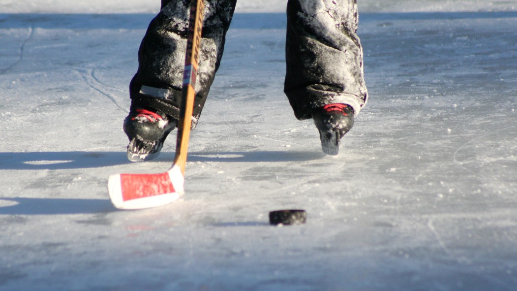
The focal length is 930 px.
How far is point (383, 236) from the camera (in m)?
1.739
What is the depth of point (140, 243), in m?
1.758
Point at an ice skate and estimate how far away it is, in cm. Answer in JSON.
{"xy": [147, 133], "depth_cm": 233.9}
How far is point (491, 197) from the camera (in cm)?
193.8
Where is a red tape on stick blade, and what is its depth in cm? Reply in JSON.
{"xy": [144, 185], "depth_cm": 195.2}
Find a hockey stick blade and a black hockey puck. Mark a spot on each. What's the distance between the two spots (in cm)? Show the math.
Hockey stick blade: at (145, 189), depth: about 195.0 cm
Black hockey puck: at (288, 217), depth: about 181.6 cm
Offset in the image plane: about 29.7 cm
Depth offset = 195.0 - 181.6 = 13.4 cm
Total distance = sqrt(offset in the image plane^2 + depth offset^2) = sqrt(29.7^2 + 13.4^2) = 32.6 cm
